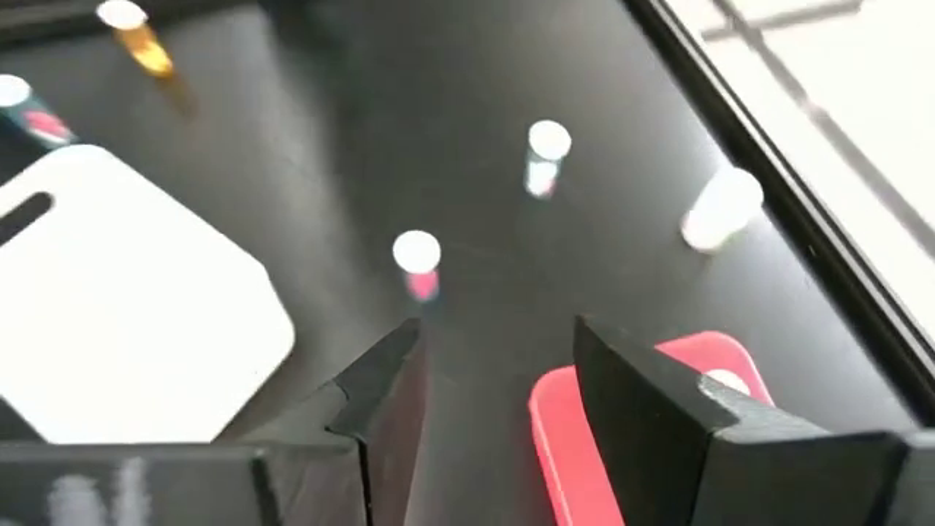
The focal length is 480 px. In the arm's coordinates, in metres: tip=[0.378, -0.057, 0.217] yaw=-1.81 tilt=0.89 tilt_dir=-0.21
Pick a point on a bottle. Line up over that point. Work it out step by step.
Bottle: at (417, 252)
Spot straight below the gripper: (493, 462)
Offset right in the picture ≈ -0.046 m
Offset up in the picture ≈ 0.116 m
Picture right, in the arm's axes = (cos(yaw), sin(yaw)) = (cos(-1.81), sin(-1.81)) = (-0.237, -0.972)
Picture up, in the arm's axes = (-sin(yaw), cos(yaw)) = (0.972, -0.237)
Move = offset right * picture right + offset up * picture up = -0.046 * (-0.237, -0.972) + 0.116 * (0.972, -0.237) = (0.124, 0.017) m
Target = tip + move = (0.378, -0.057) + (0.124, 0.017) = (0.502, -0.040) m
Length of the move = sqrt(0.124^2 + 0.017^2) = 0.125 m
Lined up to begin with (within 0.02 m)? 0.125 >= 0.02, so no
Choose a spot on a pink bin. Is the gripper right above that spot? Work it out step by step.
Pink bin: at (710, 348)
Spot straight below the gripper: (493, 462)
Offset right in the picture ≈ 0.122 m
Offset up in the picture ≈ 0.051 m
Picture right, in the arm's axes = (cos(yaw), sin(yaw)) = (cos(-1.81), sin(-1.81)) = (-0.237, -0.972)
Picture up, in the arm's axes = (-sin(yaw), cos(yaw)) = (0.972, -0.237)
Move = offset right * picture right + offset up * picture up = 0.122 * (-0.237, -0.972) + 0.051 * (0.972, -0.237) = (0.021, -0.131) m
Target = tip + move = (0.378, -0.057) + (0.021, -0.131) = (0.399, -0.188) m
Length of the move = sqrt(0.021^2 + (-0.131)^2) = 0.133 m
Lined up (within 0.02 m)? 0.133 >= 0.02, so no
